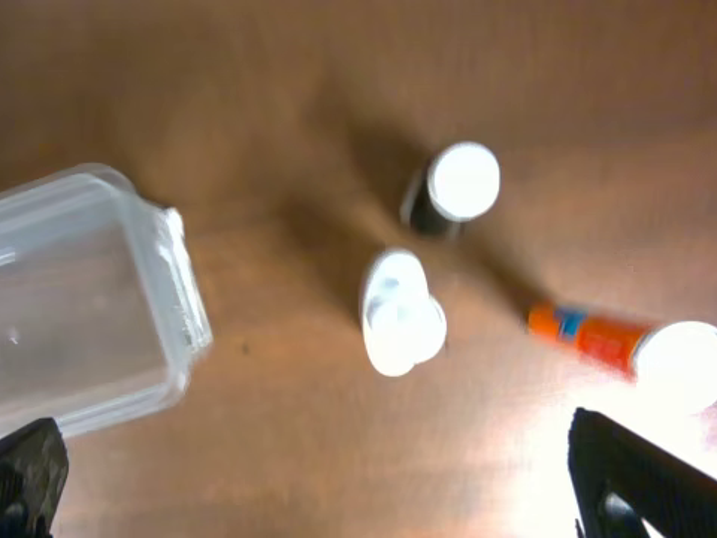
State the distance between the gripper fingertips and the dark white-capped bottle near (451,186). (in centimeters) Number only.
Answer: 16.4
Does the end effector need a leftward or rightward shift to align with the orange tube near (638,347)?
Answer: right
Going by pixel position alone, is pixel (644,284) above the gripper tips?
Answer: yes
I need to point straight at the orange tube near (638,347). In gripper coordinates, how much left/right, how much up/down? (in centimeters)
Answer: right: 14.3, down: 4.4
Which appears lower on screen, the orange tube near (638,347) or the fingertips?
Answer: the fingertips
